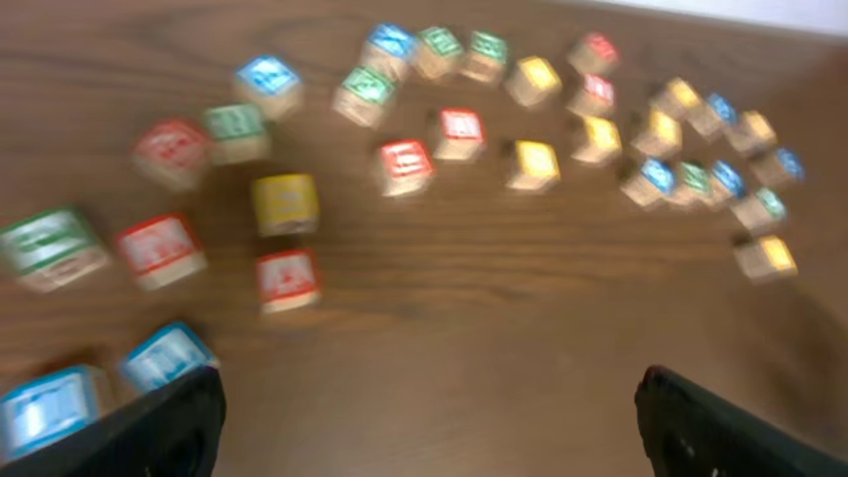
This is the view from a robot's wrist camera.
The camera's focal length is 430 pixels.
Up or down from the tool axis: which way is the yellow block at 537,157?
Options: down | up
down
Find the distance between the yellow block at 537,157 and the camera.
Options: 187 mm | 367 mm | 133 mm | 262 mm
367 mm
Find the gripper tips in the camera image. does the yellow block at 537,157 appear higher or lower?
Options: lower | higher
higher
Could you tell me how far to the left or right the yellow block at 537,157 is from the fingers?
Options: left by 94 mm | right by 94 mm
right by 94 mm
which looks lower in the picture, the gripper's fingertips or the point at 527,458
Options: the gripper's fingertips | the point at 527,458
the point at 527,458
